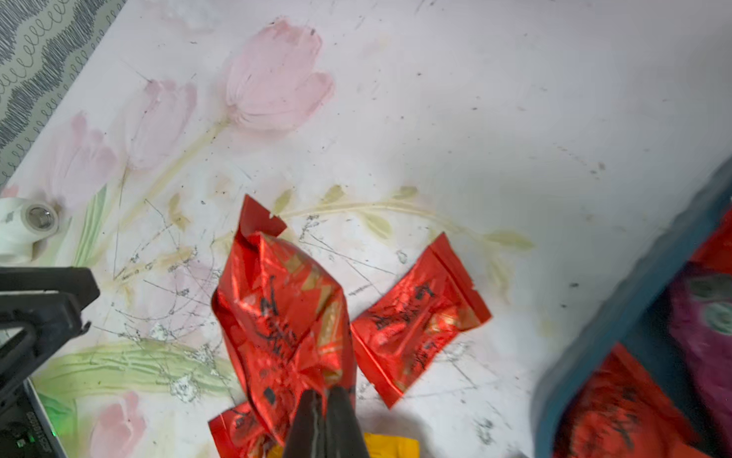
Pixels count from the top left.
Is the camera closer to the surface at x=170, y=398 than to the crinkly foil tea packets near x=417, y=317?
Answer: no
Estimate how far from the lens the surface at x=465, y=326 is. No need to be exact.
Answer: Depth: 216 millimetres.
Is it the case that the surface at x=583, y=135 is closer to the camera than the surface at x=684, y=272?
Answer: no
